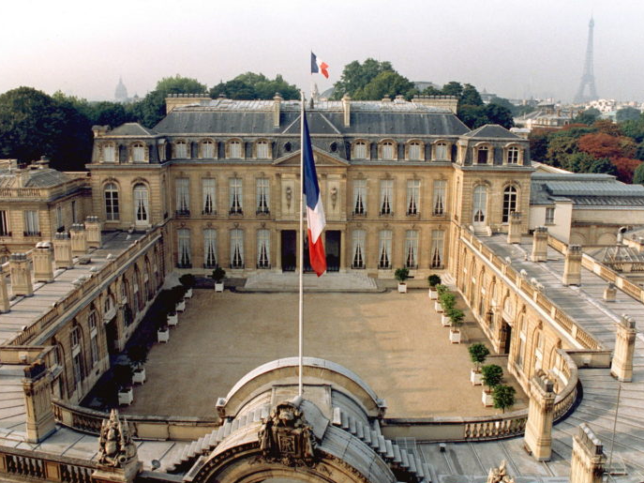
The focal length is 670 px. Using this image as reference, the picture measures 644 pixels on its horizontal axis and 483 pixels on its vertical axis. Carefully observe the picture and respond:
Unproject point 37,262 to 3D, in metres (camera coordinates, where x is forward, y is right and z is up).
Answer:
(31.98, -13.42, -0.97)

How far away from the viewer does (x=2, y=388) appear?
21.1 m

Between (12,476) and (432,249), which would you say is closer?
(12,476)

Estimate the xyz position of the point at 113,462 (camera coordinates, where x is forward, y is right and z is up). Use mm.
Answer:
(14449, -4453, -4735)

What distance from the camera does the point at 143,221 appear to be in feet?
155

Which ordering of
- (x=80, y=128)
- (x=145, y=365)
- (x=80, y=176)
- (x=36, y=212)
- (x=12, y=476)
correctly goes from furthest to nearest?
1. (x=80, y=128)
2. (x=80, y=176)
3. (x=36, y=212)
4. (x=145, y=365)
5. (x=12, y=476)

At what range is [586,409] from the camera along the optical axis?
2023 centimetres

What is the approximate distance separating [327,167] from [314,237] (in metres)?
30.8

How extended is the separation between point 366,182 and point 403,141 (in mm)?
3943

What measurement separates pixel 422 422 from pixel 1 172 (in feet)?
122

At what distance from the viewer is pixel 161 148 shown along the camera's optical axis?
47255 millimetres

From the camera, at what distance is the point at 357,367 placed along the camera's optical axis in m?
33.6

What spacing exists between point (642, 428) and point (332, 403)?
398 inches

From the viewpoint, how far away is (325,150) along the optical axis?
4771cm

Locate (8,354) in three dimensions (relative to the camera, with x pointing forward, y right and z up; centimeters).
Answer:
(2291, -1059, -384)

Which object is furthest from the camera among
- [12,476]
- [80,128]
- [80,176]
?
[80,128]

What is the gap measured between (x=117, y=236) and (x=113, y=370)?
16031 mm

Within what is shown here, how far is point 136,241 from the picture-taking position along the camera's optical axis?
40481 millimetres

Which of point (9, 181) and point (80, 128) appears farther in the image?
point (80, 128)

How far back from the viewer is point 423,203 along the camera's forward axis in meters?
49.0

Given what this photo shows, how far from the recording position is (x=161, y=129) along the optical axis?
48.9 meters

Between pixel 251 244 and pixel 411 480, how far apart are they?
3600cm

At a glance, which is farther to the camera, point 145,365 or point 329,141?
point 329,141
